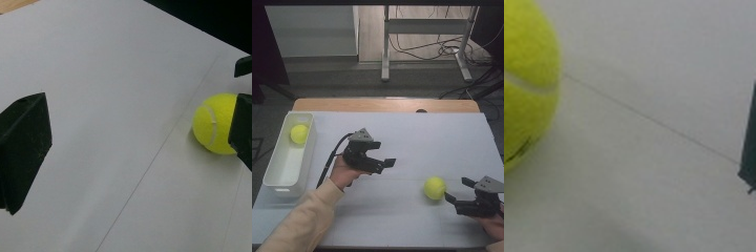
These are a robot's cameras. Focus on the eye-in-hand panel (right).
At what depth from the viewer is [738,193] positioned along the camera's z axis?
156mm

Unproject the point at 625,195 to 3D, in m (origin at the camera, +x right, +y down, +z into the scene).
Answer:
(-0.002, 0.022, 0.151)

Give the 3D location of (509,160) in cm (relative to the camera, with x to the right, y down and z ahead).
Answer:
(-3.5, 1.0, 12.8)

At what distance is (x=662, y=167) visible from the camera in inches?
6.25

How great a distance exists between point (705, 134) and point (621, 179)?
0.118 feet

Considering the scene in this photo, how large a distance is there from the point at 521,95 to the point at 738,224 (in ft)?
0.256

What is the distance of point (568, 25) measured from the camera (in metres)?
0.198

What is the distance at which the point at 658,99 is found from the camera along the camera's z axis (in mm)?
177

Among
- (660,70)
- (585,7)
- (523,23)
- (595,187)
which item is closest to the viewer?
(523,23)

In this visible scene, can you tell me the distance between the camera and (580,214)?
14.5 centimetres

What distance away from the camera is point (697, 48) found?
19.6 cm

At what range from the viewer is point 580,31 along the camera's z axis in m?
0.196

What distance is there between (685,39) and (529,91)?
97 millimetres

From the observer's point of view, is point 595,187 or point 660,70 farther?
point 660,70

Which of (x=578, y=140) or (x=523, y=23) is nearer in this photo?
(x=523, y=23)

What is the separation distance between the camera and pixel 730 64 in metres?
0.192

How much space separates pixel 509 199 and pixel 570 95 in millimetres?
49

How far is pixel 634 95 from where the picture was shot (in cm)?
17.6

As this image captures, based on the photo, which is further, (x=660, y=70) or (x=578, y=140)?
(x=660, y=70)

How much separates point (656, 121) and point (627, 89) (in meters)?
0.018

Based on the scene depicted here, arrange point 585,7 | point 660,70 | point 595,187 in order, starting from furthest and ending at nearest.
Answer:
point 585,7 > point 660,70 > point 595,187

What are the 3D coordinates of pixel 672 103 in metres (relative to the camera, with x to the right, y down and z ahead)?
(0.015, -0.009, 0.176)
